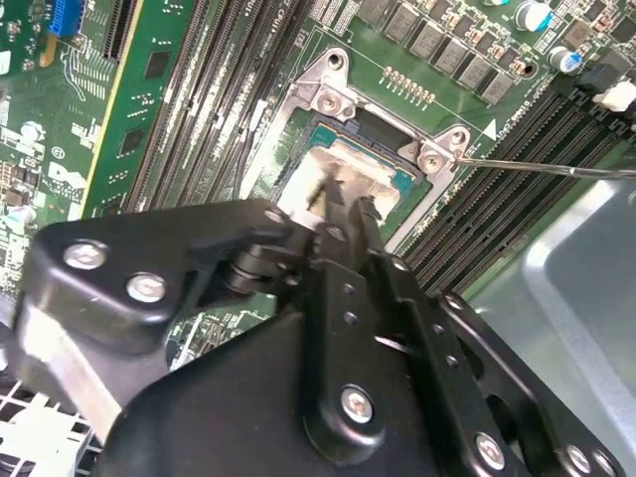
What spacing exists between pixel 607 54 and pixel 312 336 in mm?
140

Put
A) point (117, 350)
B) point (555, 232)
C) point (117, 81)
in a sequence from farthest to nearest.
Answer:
point (555, 232) > point (117, 81) > point (117, 350)

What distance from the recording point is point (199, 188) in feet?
0.551

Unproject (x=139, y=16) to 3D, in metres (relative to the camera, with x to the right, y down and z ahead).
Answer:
(-0.047, -0.059, 0.105)

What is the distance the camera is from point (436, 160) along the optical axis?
0.152m

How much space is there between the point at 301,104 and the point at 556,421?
0.406 ft

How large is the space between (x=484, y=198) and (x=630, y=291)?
0.061 meters

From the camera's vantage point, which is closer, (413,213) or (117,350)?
(117,350)

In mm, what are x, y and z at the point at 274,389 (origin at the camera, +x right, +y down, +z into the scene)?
(-7, 25, 65)

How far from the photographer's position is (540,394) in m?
0.094

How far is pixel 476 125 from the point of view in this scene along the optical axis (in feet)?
0.496

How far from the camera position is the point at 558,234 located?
0.173m

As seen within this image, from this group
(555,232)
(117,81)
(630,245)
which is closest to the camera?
(117,81)

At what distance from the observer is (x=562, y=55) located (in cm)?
13.1

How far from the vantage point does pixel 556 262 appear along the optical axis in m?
0.170

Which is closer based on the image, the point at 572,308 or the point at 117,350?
the point at 117,350

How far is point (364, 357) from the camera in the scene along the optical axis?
0.241ft

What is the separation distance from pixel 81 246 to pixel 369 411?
5.6cm

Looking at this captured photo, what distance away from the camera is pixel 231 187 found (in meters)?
0.167

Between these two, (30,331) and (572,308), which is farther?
(572,308)

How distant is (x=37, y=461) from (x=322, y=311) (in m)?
0.235

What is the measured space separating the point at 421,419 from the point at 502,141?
0.395 ft

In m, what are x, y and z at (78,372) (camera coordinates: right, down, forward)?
(-0.037, 0.021, 0.061)
